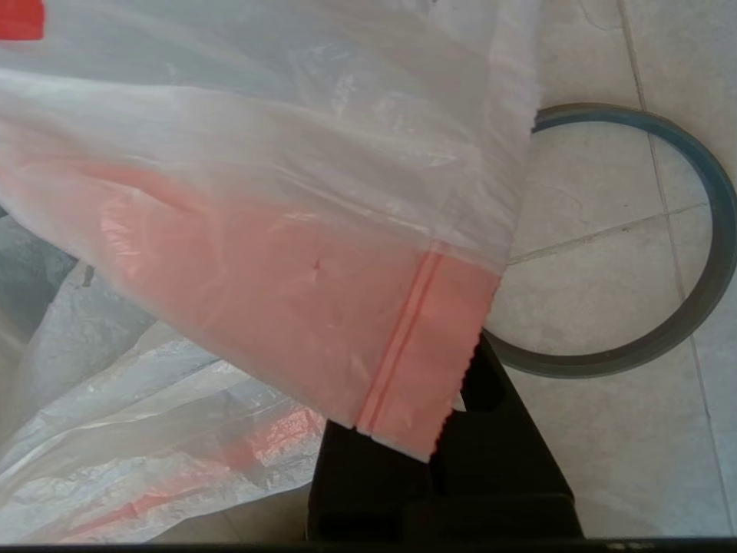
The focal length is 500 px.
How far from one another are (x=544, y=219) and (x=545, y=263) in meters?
0.04

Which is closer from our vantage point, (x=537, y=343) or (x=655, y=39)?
(x=655, y=39)

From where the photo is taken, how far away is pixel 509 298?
47.5cm

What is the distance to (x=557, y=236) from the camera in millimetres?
441

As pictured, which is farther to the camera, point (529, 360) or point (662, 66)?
point (529, 360)

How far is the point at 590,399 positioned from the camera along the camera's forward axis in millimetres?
500

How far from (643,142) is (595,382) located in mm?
233

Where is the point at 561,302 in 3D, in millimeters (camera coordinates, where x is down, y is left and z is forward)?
(24, -181, 466)

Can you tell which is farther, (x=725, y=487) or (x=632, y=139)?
(x=725, y=487)

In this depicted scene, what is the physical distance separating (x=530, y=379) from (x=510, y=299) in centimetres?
9.2

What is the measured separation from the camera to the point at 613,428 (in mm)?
509

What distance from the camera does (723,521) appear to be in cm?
52.6

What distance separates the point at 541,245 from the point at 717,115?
0.533 feet

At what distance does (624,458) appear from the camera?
1.708 feet

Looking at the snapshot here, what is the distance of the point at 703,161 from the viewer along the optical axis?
38.5 cm

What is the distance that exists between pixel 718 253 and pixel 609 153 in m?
0.13

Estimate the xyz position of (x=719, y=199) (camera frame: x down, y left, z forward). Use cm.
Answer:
(-6.2, -28.3, 39.7)

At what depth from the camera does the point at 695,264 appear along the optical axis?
0.43 m

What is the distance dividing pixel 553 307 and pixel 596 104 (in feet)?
0.60

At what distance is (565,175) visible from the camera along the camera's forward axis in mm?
419

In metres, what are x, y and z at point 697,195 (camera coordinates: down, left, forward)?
(-0.067, -0.271, 0.407)
